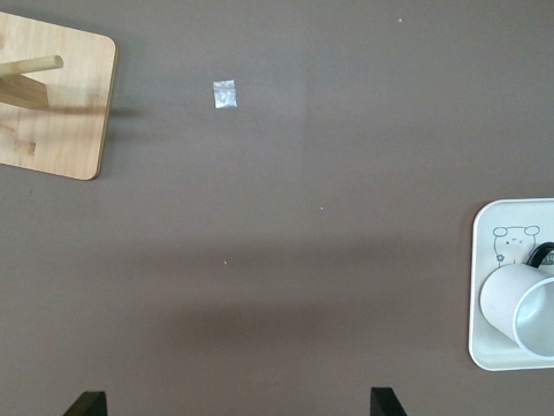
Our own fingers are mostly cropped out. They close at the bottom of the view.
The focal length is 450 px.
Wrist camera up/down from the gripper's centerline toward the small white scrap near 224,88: up
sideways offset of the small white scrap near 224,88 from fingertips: 42 millimetres to the left
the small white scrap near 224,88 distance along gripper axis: 357 millimetres
